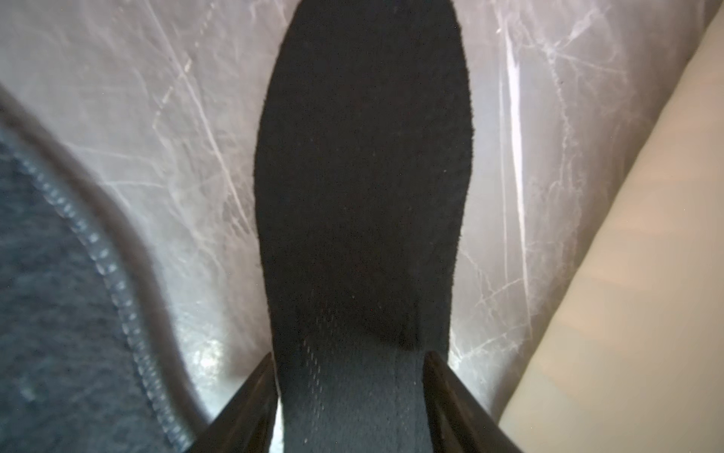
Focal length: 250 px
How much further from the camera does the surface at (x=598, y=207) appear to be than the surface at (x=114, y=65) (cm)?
5.4 cm
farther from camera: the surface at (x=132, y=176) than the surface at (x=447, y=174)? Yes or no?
No
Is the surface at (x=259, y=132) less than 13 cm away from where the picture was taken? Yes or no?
Yes
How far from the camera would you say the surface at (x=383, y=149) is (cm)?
9.1 cm
